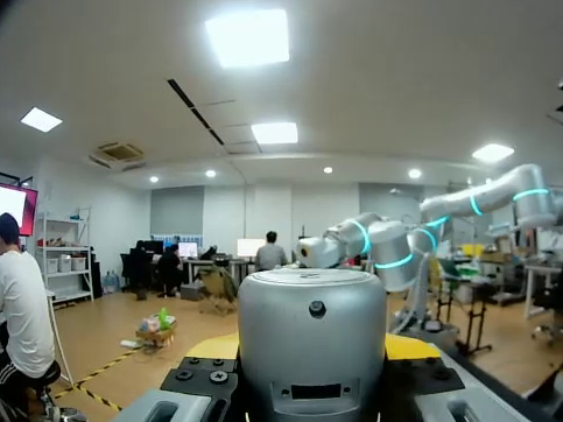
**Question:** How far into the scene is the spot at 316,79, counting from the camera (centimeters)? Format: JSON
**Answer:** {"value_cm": 216.4}

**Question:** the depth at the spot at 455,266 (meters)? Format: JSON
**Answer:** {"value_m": 2.007}

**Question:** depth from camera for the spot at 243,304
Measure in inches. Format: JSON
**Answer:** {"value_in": 3.1}

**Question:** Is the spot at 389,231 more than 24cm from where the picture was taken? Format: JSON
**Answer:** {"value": true}

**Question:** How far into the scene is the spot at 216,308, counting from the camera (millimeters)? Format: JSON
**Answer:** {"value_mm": 3856}

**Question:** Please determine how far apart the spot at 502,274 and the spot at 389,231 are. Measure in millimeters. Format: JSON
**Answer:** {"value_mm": 4497}

